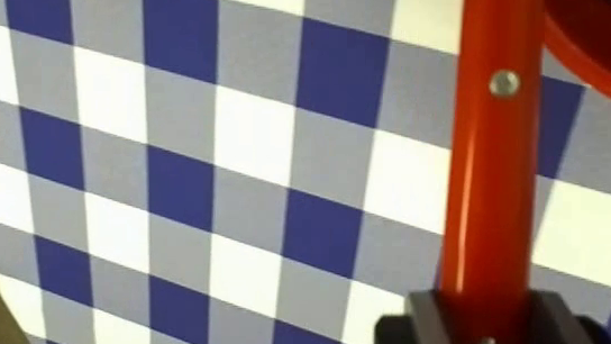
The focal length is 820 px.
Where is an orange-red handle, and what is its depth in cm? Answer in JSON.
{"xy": [501, 43], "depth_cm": 14.9}
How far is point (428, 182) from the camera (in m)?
0.377
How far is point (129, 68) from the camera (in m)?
0.411
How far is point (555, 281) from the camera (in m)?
0.378
